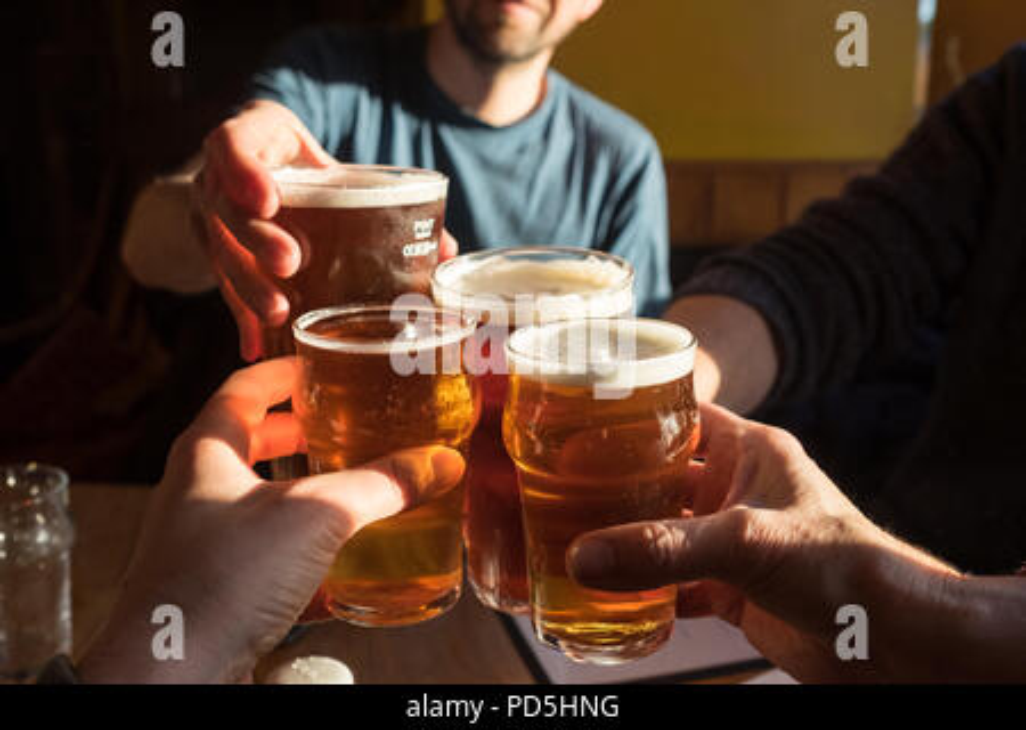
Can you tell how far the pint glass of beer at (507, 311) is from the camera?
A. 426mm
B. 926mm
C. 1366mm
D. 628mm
D. 628mm
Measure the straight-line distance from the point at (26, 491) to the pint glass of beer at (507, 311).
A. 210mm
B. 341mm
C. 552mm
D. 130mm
B. 341mm
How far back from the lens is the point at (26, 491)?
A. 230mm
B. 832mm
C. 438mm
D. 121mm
B. 832mm
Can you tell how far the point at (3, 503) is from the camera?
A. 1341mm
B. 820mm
B. 820mm
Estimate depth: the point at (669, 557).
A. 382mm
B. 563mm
B. 563mm
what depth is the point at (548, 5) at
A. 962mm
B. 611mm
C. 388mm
B. 611mm
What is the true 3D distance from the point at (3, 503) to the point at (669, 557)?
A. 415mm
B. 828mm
A. 415mm
